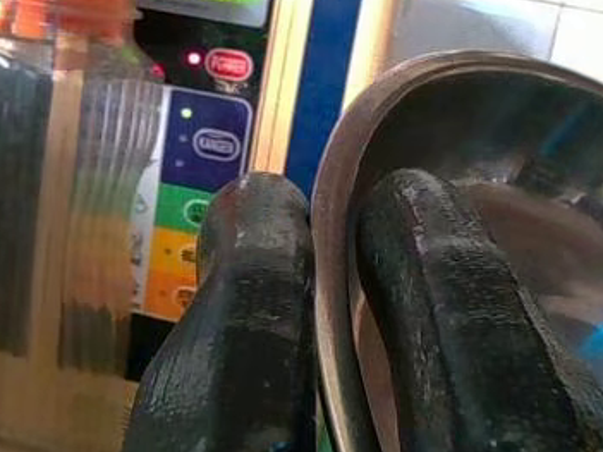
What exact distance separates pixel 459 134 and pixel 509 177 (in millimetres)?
24

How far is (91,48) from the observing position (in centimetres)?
21.5

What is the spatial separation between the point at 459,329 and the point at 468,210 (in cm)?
2.6

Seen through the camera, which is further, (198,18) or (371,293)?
(198,18)

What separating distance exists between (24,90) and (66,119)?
16mm

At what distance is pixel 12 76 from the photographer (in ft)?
0.668

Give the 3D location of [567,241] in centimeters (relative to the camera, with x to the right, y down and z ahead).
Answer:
(7.1, 0.4, 18.6)

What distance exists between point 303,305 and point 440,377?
16mm

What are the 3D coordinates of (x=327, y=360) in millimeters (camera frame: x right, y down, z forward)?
(3, 15, 77)

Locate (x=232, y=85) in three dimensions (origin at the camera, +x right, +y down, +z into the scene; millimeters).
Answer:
(-27, -56, 269)

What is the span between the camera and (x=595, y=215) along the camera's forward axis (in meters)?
0.191

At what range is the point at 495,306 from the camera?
0.068 metres

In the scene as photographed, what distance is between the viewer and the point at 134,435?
0.205 ft

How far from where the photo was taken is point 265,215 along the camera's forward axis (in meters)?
0.086

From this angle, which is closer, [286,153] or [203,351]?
[203,351]

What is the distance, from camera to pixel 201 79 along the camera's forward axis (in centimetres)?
27.0

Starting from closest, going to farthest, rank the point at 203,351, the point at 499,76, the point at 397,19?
the point at 203,351
the point at 499,76
the point at 397,19

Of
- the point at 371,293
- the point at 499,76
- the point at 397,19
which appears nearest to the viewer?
the point at 371,293

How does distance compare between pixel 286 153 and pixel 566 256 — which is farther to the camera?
pixel 286 153

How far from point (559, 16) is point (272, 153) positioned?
0.256 m

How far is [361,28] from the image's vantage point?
0.846ft

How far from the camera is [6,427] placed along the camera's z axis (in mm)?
257

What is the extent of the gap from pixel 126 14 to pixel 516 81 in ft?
0.437
